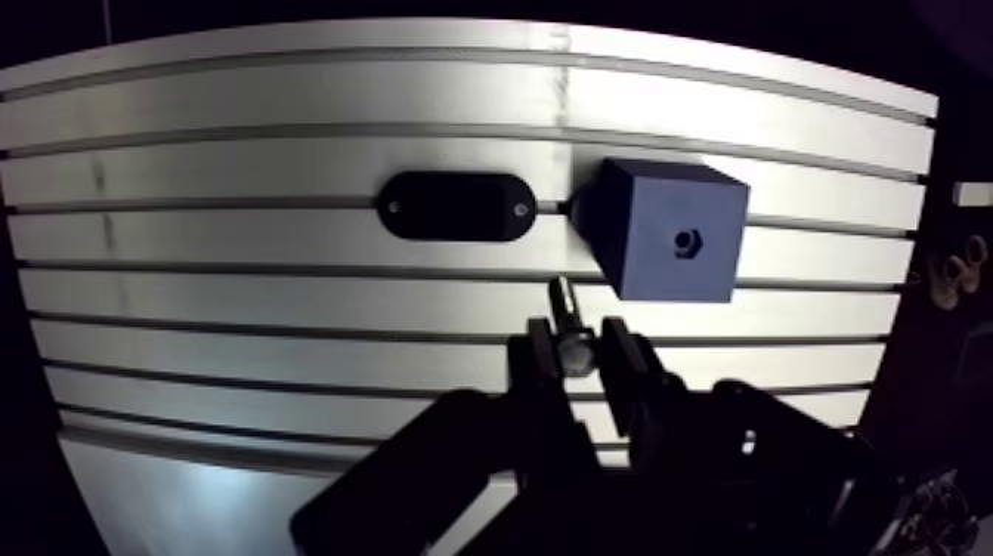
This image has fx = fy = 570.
Versus the black oval holder plate near (436,206), is the blue block near (659,210) further right or further left in the image?
(A) left (B) right

(B)

The gripper's maximum opening is 1 inch. Is the black oval holder plate near (436,206) narrow enough to go between the fingers?
(A) Yes (B) No

(B)

